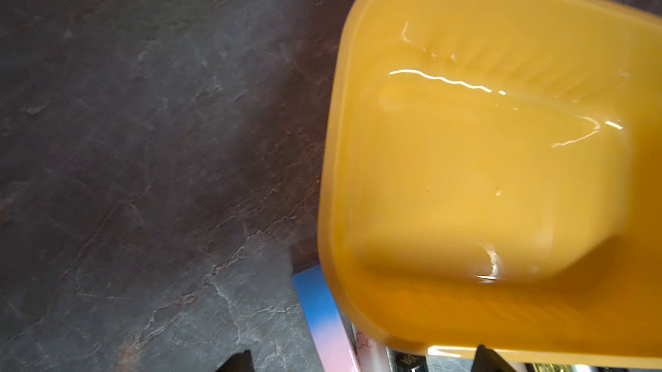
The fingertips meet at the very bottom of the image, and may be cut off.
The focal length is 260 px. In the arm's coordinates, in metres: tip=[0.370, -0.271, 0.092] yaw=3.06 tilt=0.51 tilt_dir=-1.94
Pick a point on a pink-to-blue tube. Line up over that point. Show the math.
Pink-to-blue tube: pixel (326, 327)
Going straight down, the gripper lands at: (345, 300)
Gap right in the image ≈ -0.012 m
Gap up in the image ≈ -0.010 m
Image right, in the arm's axes = (cos(yaw), sin(yaw)) = (cos(3.06), sin(3.06)) = (-0.997, 0.082)
Image up, in the arm's axes = (-sin(yaw), cos(yaw)) = (-0.082, -0.997)
Move = gap right × image right + gap up × image up = -0.012 × (-0.997, 0.082) + (-0.010) × (-0.082, -0.997) = (0.013, 0.009) m
Target = tip + move = (0.370, -0.271) + (0.013, 0.009) = (0.383, -0.262) m
Distance to move = √(0.013² + 0.009²) = 0.016 m
Lined up to begin with (within 0.02 m)? 0.016 < 0.02, so yes
